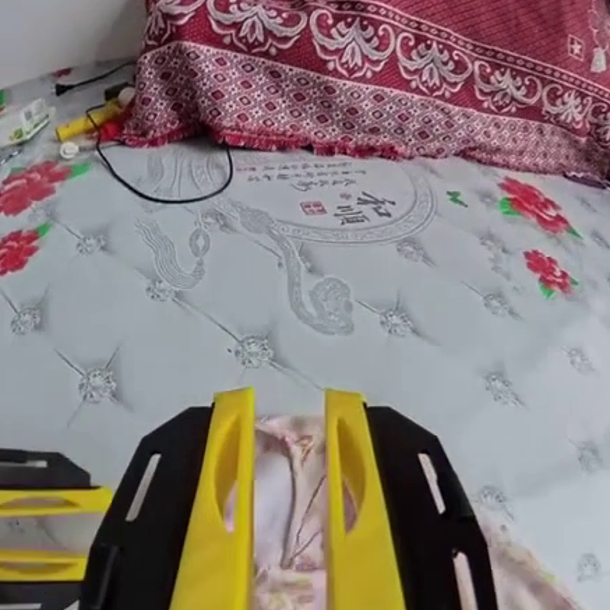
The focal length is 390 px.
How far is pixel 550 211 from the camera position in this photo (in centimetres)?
58.3

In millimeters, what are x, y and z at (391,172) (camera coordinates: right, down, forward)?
(125, -195, 562)

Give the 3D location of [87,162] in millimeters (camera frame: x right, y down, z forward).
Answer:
(-304, -221, 506)

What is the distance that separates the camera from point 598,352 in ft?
1.27

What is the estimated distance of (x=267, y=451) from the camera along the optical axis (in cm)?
26.2

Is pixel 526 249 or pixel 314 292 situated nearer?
pixel 314 292

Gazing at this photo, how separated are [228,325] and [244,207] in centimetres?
17.9

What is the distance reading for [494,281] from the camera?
1.413ft

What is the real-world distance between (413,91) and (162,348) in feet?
1.75

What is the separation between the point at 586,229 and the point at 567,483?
0.48 metres

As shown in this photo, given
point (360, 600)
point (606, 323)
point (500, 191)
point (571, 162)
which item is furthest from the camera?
point (571, 162)

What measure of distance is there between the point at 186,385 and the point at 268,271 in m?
0.15

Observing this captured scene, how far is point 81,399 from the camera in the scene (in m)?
0.27

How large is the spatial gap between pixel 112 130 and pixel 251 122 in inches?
8.78

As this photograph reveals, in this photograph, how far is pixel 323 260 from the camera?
1.332 feet

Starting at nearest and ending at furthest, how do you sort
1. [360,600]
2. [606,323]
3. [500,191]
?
[360,600] < [606,323] < [500,191]

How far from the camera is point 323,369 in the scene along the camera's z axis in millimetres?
317

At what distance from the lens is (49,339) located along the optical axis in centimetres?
30.2

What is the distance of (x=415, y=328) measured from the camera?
36.2 centimetres

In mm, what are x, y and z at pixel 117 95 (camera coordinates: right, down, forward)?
(-333, -411, 649)

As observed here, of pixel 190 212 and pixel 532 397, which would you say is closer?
pixel 532 397

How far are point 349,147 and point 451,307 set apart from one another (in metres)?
0.31

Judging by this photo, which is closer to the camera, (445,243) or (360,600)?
(360,600)
